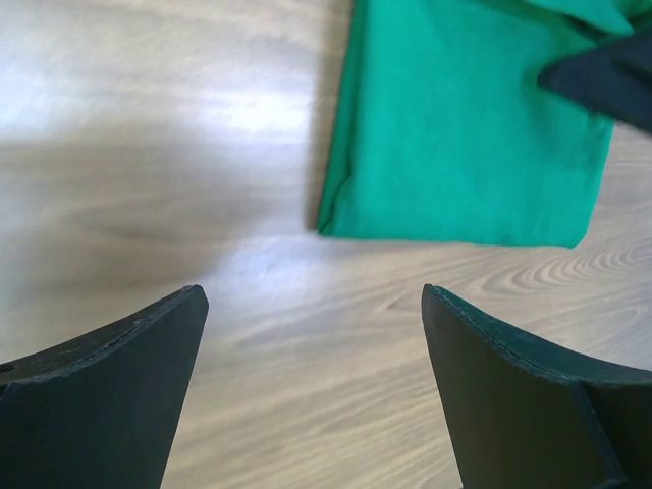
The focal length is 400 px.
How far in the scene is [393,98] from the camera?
201 millimetres

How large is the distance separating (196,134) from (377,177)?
87 millimetres

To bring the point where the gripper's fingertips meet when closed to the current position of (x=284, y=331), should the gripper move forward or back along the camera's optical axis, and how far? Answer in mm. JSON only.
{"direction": "forward", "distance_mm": 66}

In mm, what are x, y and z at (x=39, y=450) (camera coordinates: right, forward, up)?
(-49, 66, -34)

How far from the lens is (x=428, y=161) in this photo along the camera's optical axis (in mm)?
218

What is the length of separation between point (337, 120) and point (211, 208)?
7.7 cm

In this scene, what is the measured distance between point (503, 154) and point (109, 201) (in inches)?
8.75

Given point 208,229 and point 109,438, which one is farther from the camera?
point 208,229

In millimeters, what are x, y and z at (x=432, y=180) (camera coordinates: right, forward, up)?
(58, 221, 39)

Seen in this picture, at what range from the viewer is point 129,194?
0.534ft

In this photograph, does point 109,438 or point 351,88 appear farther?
point 351,88

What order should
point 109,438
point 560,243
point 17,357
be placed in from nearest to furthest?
point 109,438
point 17,357
point 560,243

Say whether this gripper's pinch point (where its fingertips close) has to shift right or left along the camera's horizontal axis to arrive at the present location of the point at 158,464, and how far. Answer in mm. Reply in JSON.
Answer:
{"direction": "left", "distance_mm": 42}

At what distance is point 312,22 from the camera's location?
0.186m

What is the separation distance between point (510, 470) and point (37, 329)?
0.171m

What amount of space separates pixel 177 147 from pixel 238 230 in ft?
0.151

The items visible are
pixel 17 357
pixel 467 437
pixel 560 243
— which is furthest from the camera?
pixel 560 243

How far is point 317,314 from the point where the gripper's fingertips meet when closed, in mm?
78

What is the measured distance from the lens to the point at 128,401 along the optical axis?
94 mm

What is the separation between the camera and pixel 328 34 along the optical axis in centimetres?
19.2

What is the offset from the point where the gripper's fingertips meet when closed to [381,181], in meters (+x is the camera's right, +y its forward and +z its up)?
(0.032, 0.052, 0.051)

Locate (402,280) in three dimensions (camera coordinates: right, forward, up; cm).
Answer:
(4.7, 25.3, -1.9)

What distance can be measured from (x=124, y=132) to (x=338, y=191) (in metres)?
0.097

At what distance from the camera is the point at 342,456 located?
260 millimetres

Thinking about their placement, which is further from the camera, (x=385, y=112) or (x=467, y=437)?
(x=385, y=112)

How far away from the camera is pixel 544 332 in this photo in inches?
14.16

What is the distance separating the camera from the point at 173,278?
0.588ft
